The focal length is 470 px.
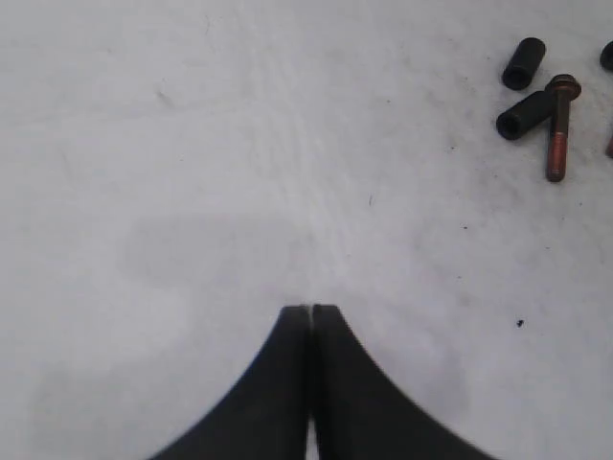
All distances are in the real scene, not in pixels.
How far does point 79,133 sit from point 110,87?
32mm

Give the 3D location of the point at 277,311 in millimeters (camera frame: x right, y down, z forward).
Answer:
(-13, 44, 205)

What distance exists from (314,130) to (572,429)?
0.595 feet

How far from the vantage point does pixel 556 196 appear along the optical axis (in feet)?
0.855

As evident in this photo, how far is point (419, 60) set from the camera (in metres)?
0.295

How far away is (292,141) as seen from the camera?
0.819 ft

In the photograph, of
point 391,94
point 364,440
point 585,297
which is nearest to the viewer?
point 364,440

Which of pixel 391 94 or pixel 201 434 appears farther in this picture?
pixel 391 94

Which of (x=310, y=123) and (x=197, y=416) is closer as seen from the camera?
(x=197, y=416)

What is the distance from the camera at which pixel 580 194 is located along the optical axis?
0.867 feet

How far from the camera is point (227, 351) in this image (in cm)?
19.4

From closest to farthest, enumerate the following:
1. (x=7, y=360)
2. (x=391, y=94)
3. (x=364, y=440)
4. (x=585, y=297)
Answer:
(x=364, y=440)
(x=7, y=360)
(x=585, y=297)
(x=391, y=94)

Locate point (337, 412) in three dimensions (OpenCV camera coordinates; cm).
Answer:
(0.5, 3.1, 7.3)

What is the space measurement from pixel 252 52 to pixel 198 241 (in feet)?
0.405

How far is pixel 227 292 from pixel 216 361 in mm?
29

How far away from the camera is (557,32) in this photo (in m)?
0.331

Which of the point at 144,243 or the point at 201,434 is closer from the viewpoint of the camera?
the point at 201,434

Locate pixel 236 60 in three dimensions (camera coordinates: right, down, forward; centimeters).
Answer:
(-4.1, -8.5, 27.0)

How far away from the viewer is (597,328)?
0.741 ft

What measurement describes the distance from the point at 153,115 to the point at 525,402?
0.219 metres

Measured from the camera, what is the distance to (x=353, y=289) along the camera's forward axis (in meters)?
0.215

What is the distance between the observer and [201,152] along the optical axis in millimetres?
237

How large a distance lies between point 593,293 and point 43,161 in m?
0.271
